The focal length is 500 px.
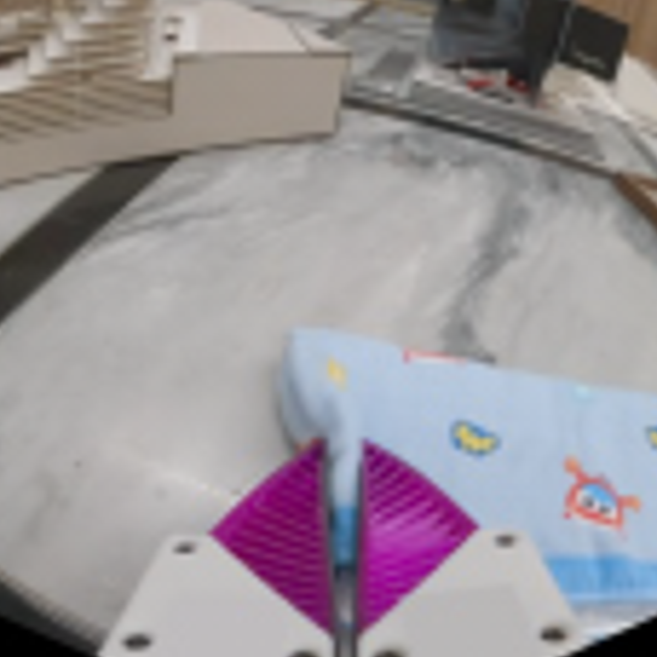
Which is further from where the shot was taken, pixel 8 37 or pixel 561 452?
pixel 8 37

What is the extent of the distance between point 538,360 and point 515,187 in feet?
0.792

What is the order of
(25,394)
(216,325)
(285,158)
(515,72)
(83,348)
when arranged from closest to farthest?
(25,394) → (83,348) → (216,325) → (285,158) → (515,72)

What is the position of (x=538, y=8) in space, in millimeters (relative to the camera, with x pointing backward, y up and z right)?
(-543, 425, 293)

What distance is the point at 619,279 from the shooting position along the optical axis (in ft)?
1.176

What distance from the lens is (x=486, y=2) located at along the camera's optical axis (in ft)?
2.175

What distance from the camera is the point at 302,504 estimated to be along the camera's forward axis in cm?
11.9

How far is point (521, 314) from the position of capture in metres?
0.307

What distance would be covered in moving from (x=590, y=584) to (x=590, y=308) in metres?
0.215

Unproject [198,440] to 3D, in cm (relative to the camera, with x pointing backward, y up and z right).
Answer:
(-21.0, -5.0, -5.5)

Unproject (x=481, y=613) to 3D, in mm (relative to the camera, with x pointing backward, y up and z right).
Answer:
(-77, -53, 27)

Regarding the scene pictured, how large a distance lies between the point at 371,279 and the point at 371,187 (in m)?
0.124

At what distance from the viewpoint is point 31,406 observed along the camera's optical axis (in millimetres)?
202

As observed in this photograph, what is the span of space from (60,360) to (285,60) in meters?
0.310

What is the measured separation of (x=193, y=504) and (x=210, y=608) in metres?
0.113

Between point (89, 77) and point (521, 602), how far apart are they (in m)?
0.394

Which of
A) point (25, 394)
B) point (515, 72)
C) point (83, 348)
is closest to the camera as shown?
point (25, 394)

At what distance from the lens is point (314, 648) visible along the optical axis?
0.072 metres

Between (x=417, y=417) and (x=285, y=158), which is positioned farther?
(x=285, y=158)

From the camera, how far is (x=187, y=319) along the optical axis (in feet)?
0.858

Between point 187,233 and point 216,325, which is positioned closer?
point 216,325

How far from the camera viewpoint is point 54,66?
0.292 metres

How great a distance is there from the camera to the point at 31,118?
0.305 metres
